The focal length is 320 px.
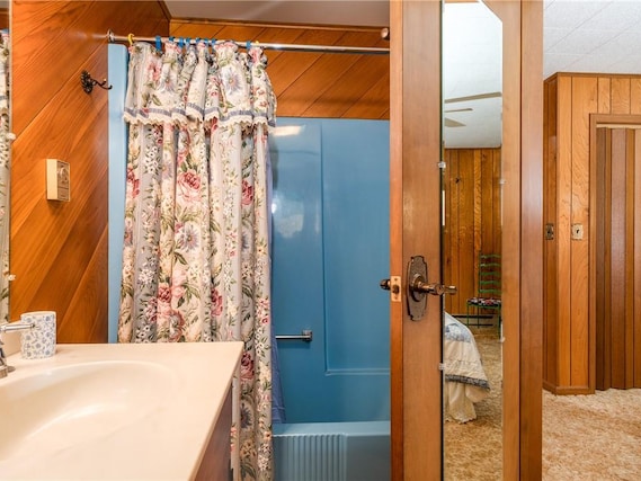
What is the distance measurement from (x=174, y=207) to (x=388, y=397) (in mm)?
1545

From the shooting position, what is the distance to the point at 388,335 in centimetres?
193

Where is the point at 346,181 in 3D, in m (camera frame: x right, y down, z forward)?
(0.15, -0.35, 1.95)

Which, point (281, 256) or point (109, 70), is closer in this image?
point (109, 70)

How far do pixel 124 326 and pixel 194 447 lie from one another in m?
0.98

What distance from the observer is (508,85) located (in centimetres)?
109

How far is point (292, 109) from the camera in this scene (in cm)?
191

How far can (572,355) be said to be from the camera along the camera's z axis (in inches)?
98.5

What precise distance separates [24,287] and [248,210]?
789 millimetres

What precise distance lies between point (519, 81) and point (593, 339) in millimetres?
2343

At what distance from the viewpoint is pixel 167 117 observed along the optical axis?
132 cm

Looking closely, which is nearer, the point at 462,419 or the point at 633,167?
the point at 462,419

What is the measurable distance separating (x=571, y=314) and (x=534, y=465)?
71.8 inches

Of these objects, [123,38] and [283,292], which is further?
[283,292]

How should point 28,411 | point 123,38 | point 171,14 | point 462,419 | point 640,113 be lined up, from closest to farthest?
point 28,411, point 462,419, point 123,38, point 171,14, point 640,113

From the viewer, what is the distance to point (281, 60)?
6.19ft

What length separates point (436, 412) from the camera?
90 centimetres

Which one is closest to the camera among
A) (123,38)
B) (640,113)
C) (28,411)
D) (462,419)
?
(28,411)

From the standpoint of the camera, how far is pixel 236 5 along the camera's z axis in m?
1.74

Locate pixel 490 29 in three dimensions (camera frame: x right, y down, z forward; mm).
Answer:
(547, -679, 1054)

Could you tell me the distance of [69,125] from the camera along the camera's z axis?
1099 millimetres

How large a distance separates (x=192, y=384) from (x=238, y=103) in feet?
3.62

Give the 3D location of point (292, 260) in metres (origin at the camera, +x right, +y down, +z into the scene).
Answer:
(-0.17, 0.12, 1.91)
